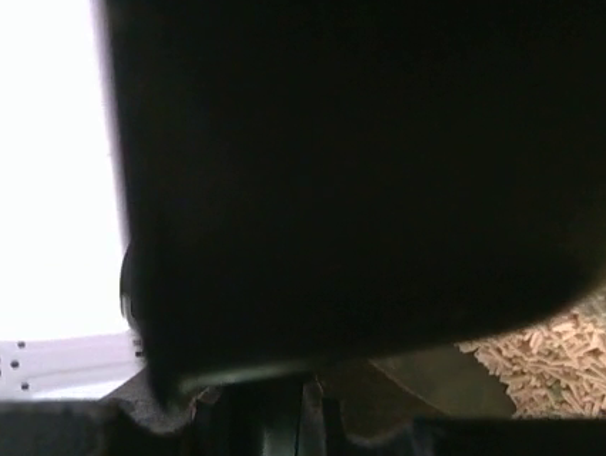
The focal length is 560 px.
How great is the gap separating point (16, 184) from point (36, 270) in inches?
4.96

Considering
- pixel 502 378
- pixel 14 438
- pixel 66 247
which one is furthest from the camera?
pixel 66 247

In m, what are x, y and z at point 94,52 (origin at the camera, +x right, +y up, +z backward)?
(-0.253, 0.213, -0.659)

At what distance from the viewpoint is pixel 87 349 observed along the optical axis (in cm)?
41.7

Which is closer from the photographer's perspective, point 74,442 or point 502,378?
point 74,442

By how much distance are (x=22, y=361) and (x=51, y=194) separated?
0.37 m

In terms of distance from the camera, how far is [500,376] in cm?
19.5

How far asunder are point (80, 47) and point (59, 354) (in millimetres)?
405

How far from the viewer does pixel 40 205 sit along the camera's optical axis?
0.71m

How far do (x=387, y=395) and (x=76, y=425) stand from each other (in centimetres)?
5.4

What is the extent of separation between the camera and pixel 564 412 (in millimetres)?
178

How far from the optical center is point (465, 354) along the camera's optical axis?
0.20 m

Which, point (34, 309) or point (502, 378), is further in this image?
point (34, 309)

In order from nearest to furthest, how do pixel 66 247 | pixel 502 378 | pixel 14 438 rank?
1. pixel 14 438
2. pixel 502 378
3. pixel 66 247

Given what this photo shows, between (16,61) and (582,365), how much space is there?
68.0 cm

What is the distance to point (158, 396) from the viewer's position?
79 mm

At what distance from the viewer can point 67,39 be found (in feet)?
2.11

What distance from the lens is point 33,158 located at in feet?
2.26

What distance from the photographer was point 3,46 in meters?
0.63

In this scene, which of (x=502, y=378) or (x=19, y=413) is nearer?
(x=19, y=413)

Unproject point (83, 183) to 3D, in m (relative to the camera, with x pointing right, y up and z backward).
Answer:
(-0.291, 0.059, -0.717)

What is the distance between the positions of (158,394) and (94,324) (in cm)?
78.8

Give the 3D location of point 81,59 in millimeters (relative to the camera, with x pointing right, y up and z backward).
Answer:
(-268, 204, -657)
